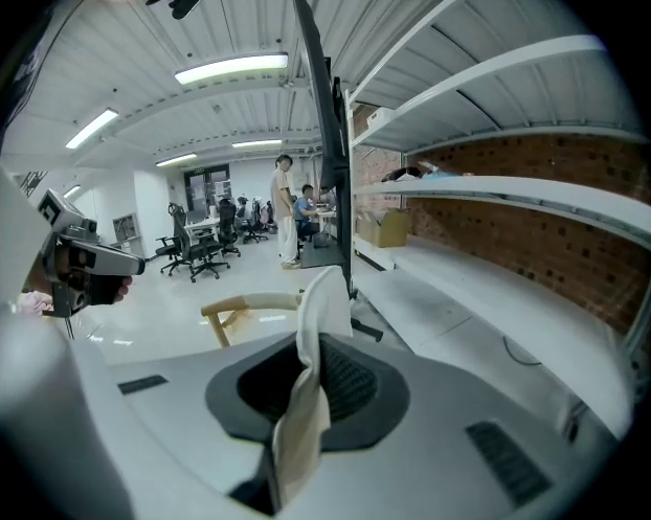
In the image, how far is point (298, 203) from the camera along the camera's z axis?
2496 millimetres

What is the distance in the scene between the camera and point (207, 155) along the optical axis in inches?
129.12

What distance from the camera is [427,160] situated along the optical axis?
1.153 meters

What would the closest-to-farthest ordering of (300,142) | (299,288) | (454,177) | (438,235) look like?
(454,177) < (438,235) < (299,288) < (300,142)

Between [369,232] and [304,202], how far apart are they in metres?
1.719

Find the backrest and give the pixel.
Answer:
(248,303)

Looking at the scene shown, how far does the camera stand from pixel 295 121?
9.473ft

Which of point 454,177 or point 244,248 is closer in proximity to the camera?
point 454,177

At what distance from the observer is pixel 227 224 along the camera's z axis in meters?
2.549

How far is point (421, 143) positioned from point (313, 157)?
4454 millimetres

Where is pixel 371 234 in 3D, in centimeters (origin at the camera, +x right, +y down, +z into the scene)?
(32.8, -18.0, 111.0)

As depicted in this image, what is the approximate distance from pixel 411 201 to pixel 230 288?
227.4cm

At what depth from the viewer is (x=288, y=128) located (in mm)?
3164

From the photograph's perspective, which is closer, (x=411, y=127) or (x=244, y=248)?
(x=411, y=127)

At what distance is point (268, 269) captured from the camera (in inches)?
88.92

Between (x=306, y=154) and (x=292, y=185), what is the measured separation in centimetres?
113.9

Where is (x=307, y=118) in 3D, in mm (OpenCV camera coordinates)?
(-369, -3169, 2809)

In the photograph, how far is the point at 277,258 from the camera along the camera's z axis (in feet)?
8.767

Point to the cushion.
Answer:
[319, 296]
